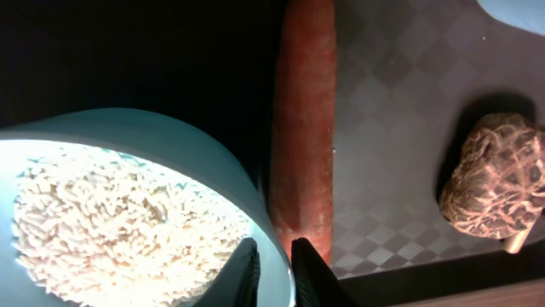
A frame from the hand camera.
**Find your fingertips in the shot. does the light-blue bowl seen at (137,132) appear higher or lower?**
higher

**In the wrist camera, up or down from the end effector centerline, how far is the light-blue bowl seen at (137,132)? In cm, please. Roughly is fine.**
5 centimeters up

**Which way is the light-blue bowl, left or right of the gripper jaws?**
left

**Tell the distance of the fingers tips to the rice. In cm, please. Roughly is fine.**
6 centimeters

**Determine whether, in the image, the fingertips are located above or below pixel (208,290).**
above

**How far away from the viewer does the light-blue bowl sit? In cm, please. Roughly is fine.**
7 centimeters

